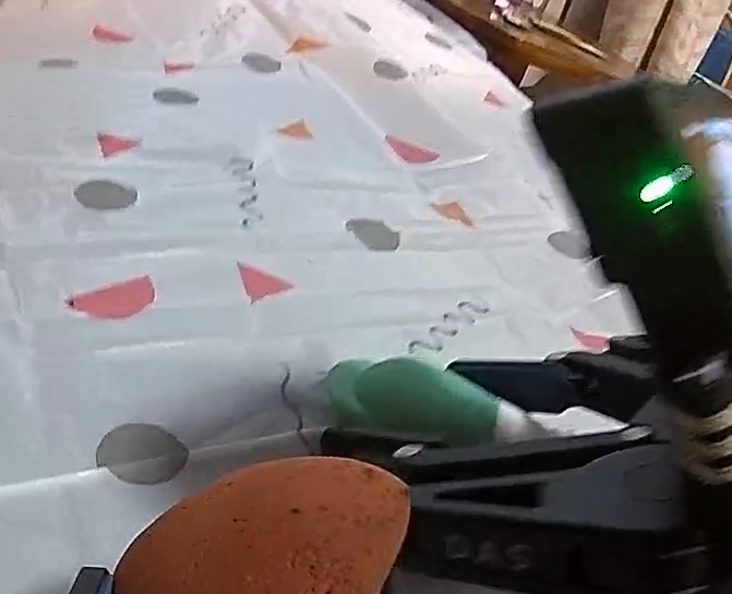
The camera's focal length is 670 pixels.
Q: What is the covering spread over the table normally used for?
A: It is normally used to protect and decorate a table.
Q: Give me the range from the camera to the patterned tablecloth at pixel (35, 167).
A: roughly 30.6 centimeters
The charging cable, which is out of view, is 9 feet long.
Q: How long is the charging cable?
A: The charging cable is 9 feet long.
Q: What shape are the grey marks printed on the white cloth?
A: Round or oval
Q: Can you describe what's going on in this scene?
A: A black gripper is positioned over a table covered with a white cloth printed with colourful shapes and squiggles. A green and white object lies by the gripper, and a rounded, speckled orange-brown object is in the foreground. A black device with a glowing green light is on the right.
